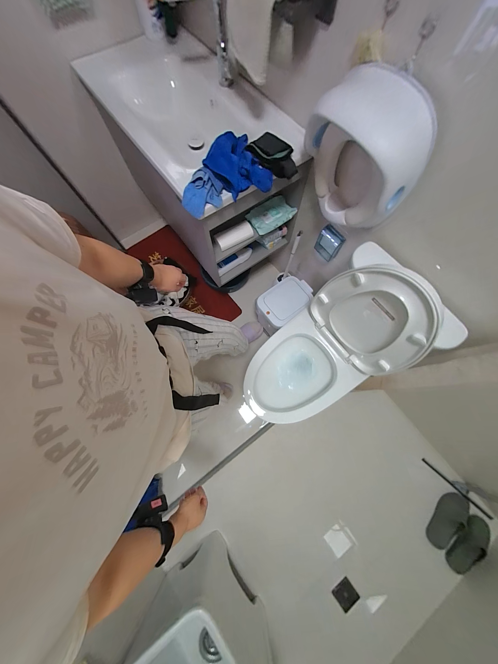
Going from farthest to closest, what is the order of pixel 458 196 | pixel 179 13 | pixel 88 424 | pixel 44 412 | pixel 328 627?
pixel 328 627
pixel 179 13
pixel 458 196
pixel 88 424
pixel 44 412

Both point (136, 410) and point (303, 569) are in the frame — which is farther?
point (303, 569)

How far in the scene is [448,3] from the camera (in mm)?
366

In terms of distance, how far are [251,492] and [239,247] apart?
1.260 meters

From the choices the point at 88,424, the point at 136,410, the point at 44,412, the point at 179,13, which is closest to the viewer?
the point at 44,412

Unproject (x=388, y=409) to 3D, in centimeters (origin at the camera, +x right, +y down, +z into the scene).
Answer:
(77.7, 43.3, 120.4)

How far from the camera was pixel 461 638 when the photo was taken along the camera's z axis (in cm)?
91.8

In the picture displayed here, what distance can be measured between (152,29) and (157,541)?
1632 millimetres

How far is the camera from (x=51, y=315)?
17.6 cm

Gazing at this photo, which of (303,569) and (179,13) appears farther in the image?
(303,569)

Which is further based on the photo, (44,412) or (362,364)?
(362,364)

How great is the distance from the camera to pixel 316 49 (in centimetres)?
56.9

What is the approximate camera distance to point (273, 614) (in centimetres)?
95.0

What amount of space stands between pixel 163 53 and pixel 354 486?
2.142 metres

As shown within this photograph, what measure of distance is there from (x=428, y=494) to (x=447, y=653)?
0.559m

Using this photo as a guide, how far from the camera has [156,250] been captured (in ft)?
4.428

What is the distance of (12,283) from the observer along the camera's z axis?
15.9 cm

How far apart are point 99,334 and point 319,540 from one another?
55.74 inches

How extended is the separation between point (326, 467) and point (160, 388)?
1310 millimetres

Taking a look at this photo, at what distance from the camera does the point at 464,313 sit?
677 millimetres

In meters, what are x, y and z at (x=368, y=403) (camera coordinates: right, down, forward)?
(0.696, 0.416, 1.257)

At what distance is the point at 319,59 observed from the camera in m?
0.590

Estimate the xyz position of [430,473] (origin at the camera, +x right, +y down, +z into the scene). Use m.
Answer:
(0.897, 0.699, 1.065)
